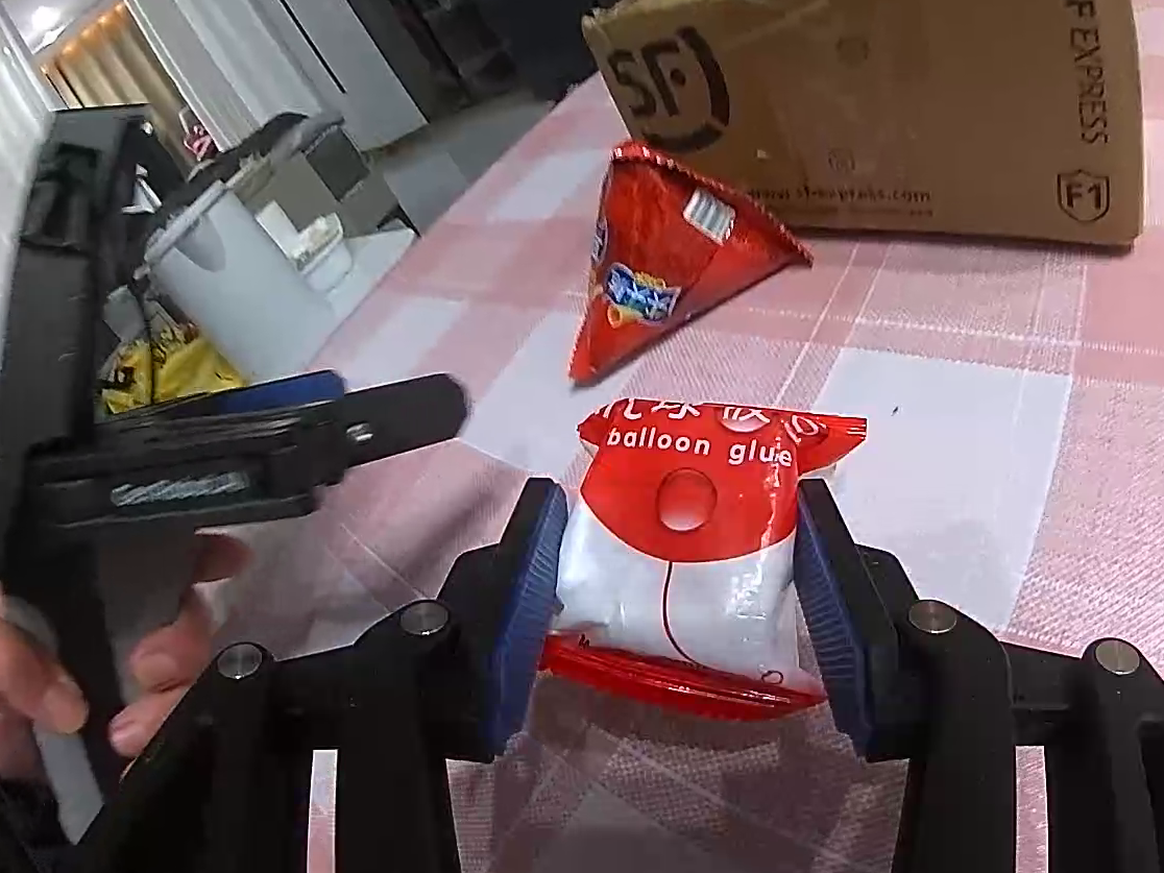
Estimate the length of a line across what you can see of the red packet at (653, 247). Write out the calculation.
Real span: about 6.9 cm
Opposite edges: (610, 167), (691, 319)
Span in the image = sqrt((691 - 610)^2 + (319 - 167)^2) = 172 px
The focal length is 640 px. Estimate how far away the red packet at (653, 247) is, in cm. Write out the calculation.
Distance from the camera = focal length * real span / span in the image = 640 * 6.9 / 172 = 25.7 cm
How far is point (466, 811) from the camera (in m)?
0.152
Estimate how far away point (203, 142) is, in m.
3.201
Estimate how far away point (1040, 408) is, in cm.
17.3
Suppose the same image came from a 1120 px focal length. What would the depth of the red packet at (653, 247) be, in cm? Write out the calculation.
Distance from the camera = focal length * real span / span in the image = 1120 * 6.9 / 172 = 44.9 cm
